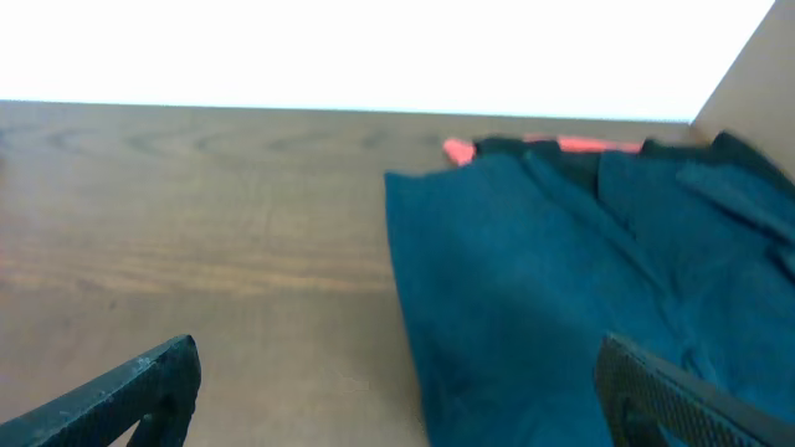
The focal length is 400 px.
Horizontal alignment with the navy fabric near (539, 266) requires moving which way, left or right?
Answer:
From what I can see, right.
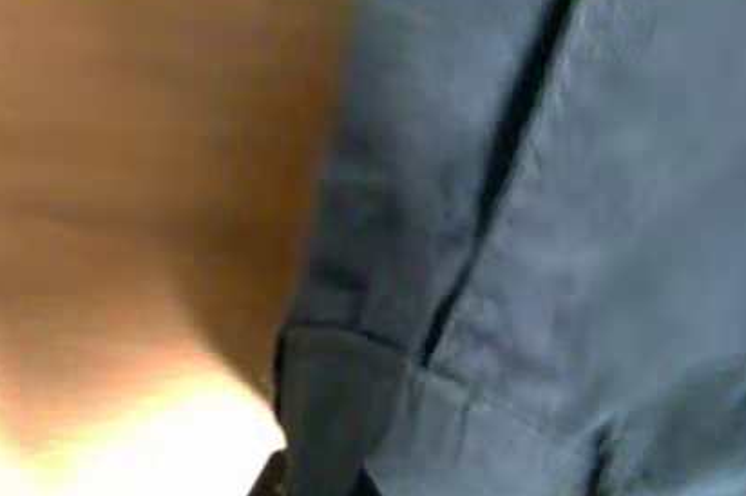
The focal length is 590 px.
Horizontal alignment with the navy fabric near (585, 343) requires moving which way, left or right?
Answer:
From what I can see, right.
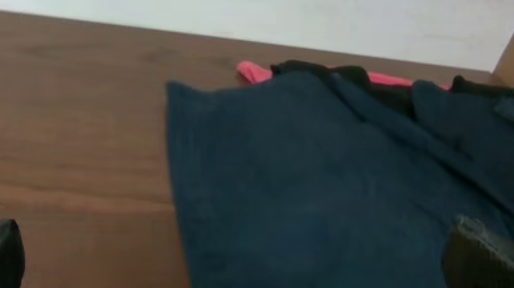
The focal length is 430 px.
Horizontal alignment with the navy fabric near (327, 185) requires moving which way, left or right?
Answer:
From what I can see, right.
